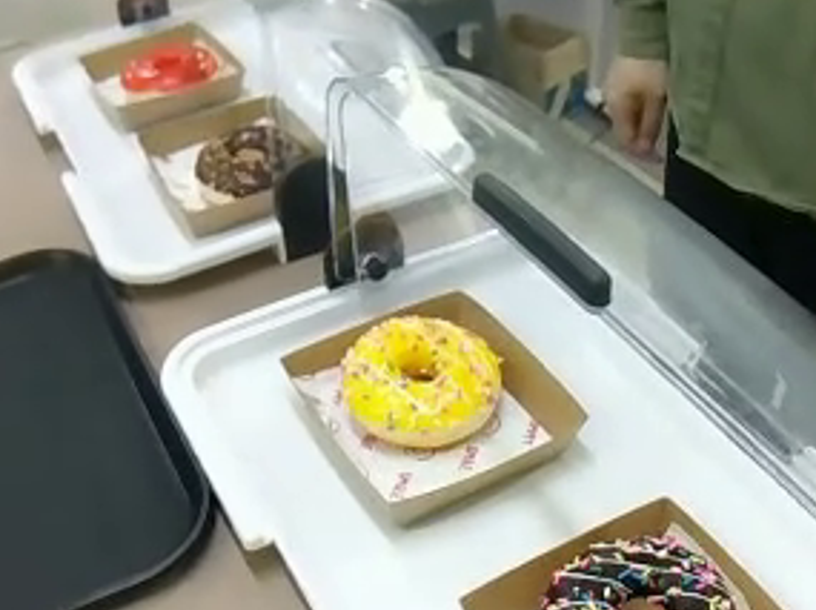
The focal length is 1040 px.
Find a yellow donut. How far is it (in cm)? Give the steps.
Position in the image: (422, 382)
Endpoints: (345, 383), (499, 383)
Size in pixels = 499 - 345 = 154 px
Real size: about 8.9 cm
Depth = focal length * real size / size in pixels = 1040 * 8.9 / 154 = 60.1 cm
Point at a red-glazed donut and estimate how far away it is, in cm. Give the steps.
Position in the image: (173, 67)
Endpoints: (120, 72), (220, 63)
Size in pixels = sqrt((220 - 120)^2 + (72 - 63)^2) = 100 px
Real size: about 9.5 cm
Depth = focal length * real size / size in pixels = 1040 * 9.5 / 100 = 98.8 cm
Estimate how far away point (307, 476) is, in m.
0.587
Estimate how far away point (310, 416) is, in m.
0.622
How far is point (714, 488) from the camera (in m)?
0.567
